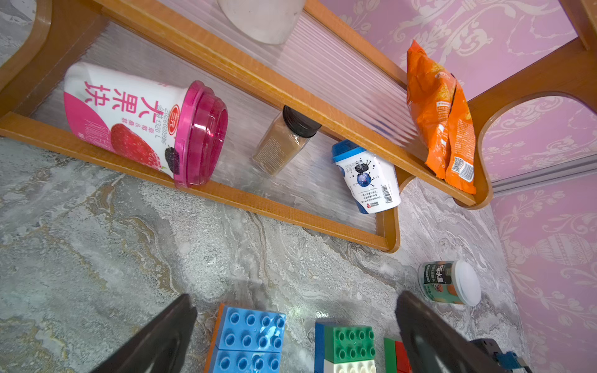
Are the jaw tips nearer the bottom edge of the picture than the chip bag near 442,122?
Yes.
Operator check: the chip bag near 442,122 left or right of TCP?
Should be right.
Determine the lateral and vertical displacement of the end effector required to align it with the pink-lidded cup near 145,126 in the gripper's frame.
The gripper should go 4.9 in to the left and 1.9 in up.
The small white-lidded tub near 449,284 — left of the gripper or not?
No
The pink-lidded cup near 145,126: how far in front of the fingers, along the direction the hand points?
Still 4.4 in.
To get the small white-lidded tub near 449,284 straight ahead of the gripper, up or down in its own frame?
Move down.
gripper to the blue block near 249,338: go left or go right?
Left, no doubt.
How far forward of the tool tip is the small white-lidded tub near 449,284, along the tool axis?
About 7.2 in, forward only.
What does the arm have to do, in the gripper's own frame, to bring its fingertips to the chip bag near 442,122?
Measured from the fingertips in the tool frame, the chip bag near 442,122 lies 5.7 in to the right, 1.8 in up and 5.8 in forward.
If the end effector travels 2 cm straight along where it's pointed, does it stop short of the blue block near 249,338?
Yes
